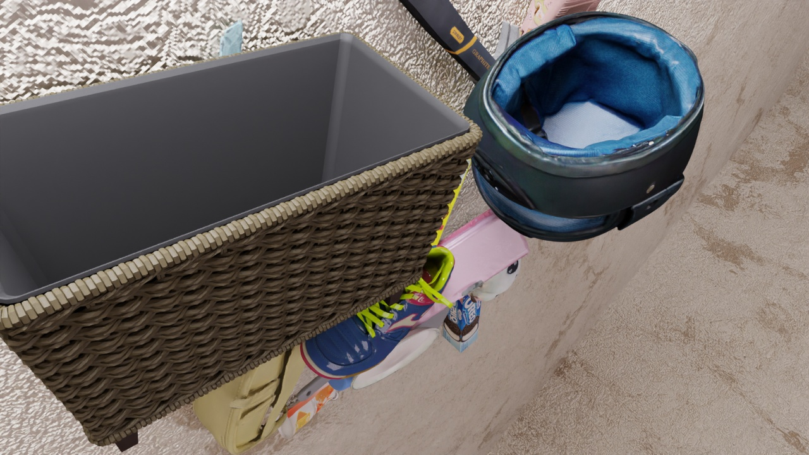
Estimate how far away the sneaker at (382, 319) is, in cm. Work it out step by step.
Edges: (307, 366), (454, 258)
Real span across the view ≈ 21.5 cm
Apparent span = √((454 - 307)² + (366 - 258)²) = 182 px
Focal length ≈ 580 px
Distance from the camera = focal length × real span / apparent span = 580 × 21.5 / 182 = 68.5 cm
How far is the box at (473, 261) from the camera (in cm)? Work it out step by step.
Edges: (418, 321), (528, 244)
Real span across the view ≈ 19.5 cm
Apparent span = √((528 - 418)² + (321 - 244)²) = 134 px
Distance from the camera = focal length × real span / apparent span = 580 × 19.5 / 134 = 84.4 cm
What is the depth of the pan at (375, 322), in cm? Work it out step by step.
Edges: (306, 365), (453, 256)
Real span across the view ≈ 28.6 cm
Apparent span = √((453 - 306)² + (365 - 256)²) = 183 px
Distance from the camera = focal length × real span / apparent span = 580 × 28.6 / 183 = 90.6 cm
